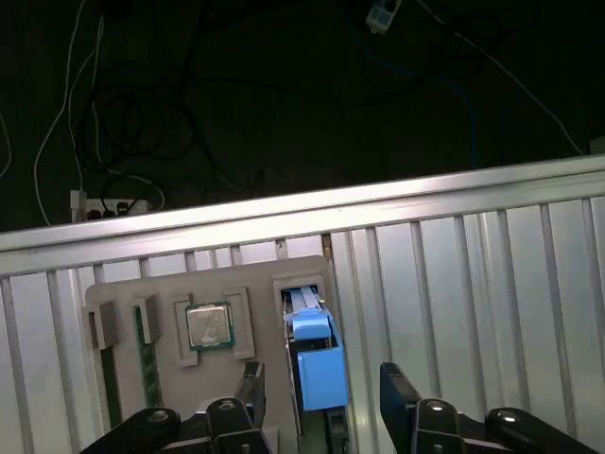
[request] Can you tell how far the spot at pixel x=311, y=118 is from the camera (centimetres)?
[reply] 117.2 centimeters
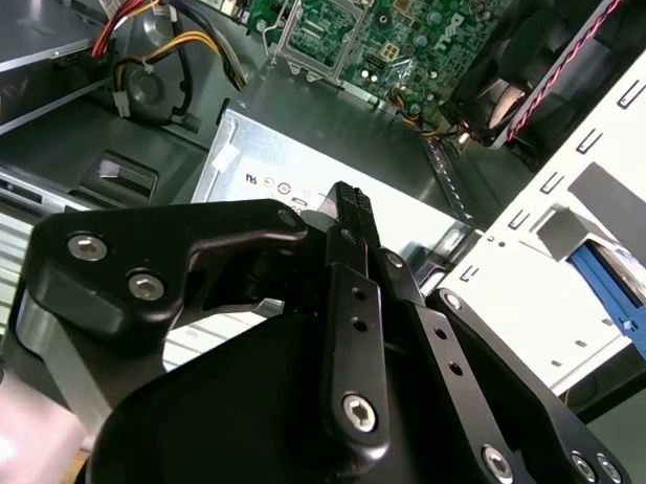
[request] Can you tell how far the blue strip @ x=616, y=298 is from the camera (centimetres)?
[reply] 31.3 centimeters
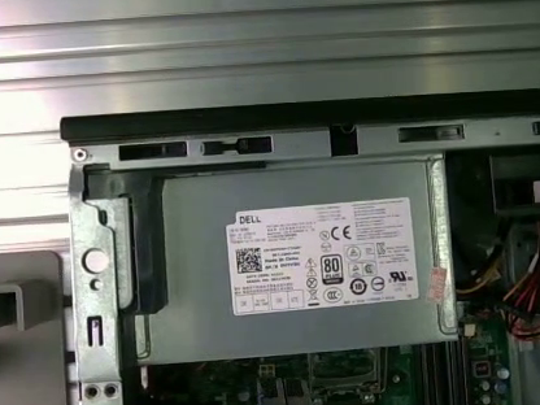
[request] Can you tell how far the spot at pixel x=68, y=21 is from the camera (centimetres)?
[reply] 37.1 centimeters
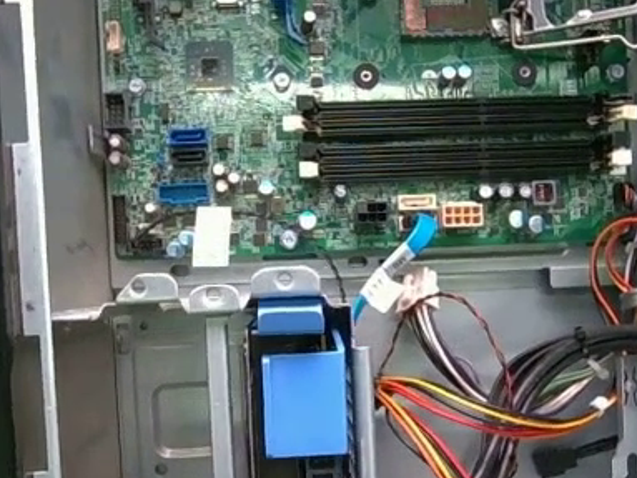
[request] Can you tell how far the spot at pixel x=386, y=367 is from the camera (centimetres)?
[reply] 31.4 centimeters
